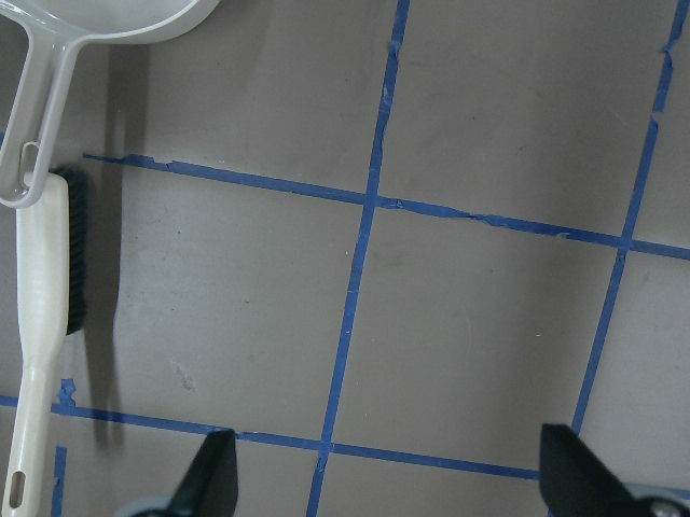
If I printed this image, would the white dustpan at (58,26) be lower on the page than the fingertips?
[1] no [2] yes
[1] no
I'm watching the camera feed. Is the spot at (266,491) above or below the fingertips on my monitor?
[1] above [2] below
[2] below
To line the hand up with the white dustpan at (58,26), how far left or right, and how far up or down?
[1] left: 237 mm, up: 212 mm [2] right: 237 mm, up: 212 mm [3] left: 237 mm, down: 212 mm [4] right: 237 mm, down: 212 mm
[1] left: 237 mm, up: 212 mm
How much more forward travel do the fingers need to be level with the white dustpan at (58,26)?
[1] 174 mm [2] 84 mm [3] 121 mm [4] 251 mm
[4] 251 mm
